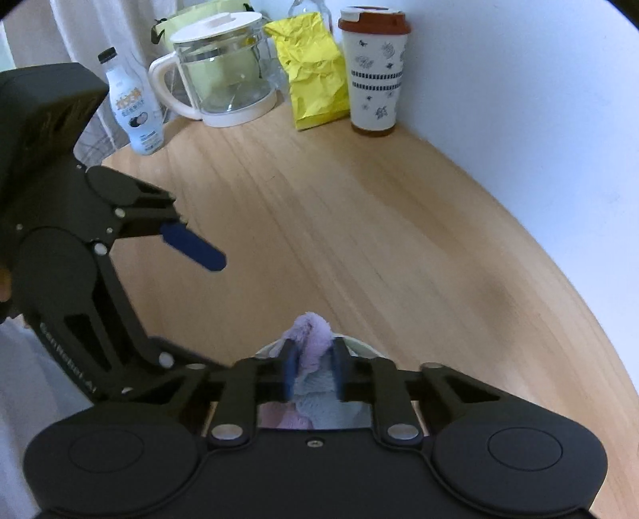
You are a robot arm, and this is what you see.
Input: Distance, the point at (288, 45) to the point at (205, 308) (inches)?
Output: My estimate is 15.4 in.
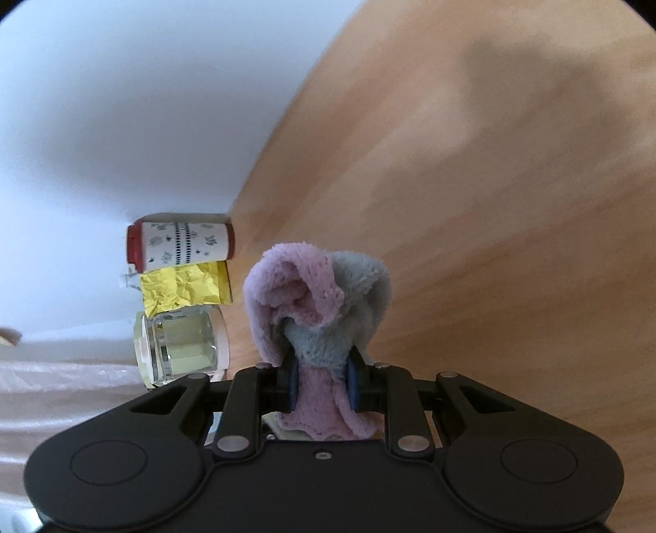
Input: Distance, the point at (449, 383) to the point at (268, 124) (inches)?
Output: My estimate is 14.0 in.
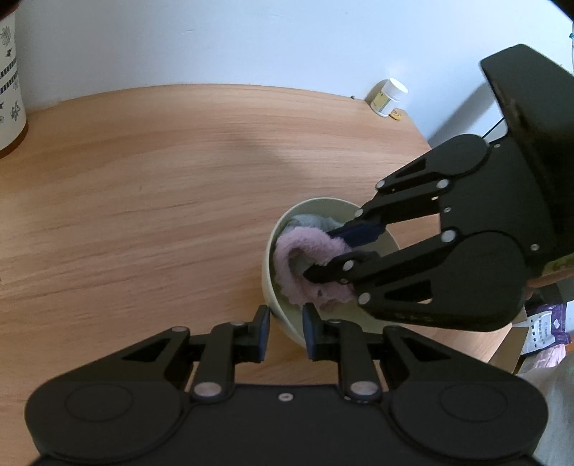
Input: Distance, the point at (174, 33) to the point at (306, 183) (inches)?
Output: My estimate is 9.7 in.
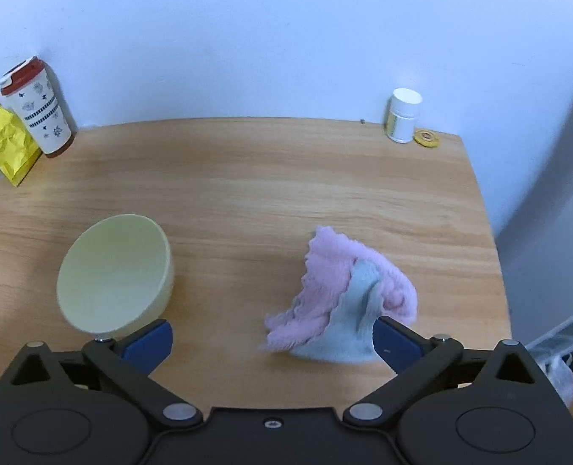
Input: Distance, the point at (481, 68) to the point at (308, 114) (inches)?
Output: My estimate is 10.5 in.
